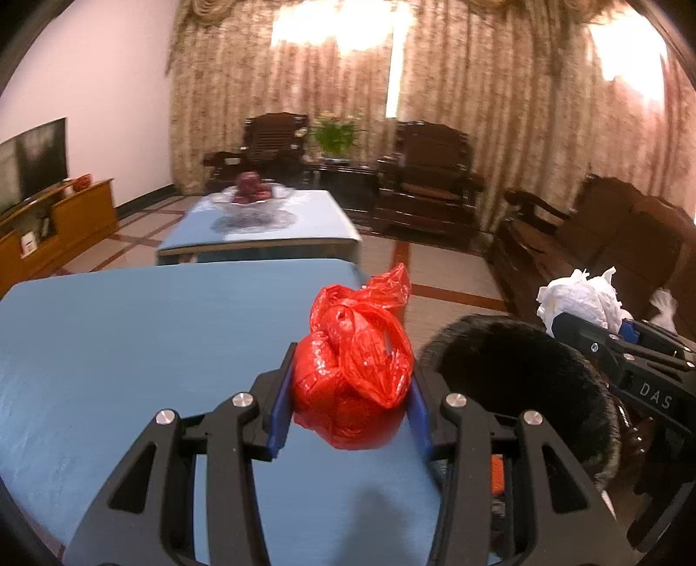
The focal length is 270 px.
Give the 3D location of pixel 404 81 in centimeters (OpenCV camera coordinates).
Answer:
(53.6, -202.5, 204.8)

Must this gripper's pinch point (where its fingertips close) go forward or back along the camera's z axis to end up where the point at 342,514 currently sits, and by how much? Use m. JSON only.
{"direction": "forward", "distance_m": 0.044}

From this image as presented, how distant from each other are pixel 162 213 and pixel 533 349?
3.426 metres

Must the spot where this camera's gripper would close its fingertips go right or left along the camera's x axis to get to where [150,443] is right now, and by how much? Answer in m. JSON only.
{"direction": "left", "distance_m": 0.054}

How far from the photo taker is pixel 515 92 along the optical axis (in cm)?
179.7

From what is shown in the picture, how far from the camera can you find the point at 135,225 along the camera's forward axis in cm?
216.5

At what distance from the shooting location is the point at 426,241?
2070 millimetres

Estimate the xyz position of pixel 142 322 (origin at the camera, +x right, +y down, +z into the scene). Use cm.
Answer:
(-35.4, 6.2, 35.1)

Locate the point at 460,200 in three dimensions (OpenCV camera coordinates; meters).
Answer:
(0.859, -0.663, 1.893)

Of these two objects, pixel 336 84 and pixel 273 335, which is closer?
pixel 273 335

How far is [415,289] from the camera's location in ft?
4.765

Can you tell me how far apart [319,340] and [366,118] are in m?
2.801

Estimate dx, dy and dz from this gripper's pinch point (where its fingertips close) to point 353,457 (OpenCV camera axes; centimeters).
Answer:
(0.3, 13.6, 9.8)

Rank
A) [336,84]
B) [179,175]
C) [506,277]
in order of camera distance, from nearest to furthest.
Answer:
[506,277] → [336,84] → [179,175]

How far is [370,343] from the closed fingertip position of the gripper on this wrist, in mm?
39

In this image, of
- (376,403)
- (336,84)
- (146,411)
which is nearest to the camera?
(376,403)

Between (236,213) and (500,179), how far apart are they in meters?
2.634

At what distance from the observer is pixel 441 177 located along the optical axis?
7.298 ft

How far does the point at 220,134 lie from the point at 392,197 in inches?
95.53

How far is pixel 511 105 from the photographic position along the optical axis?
1883 mm

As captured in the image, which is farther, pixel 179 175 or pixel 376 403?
pixel 179 175

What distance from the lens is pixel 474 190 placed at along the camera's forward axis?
1.784 meters

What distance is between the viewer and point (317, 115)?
2.376 m

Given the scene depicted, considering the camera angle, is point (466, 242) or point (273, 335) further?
point (466, 242)

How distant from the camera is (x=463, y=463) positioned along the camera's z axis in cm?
4.9

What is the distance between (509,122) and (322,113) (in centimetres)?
186.2

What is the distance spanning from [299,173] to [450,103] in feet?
5.543
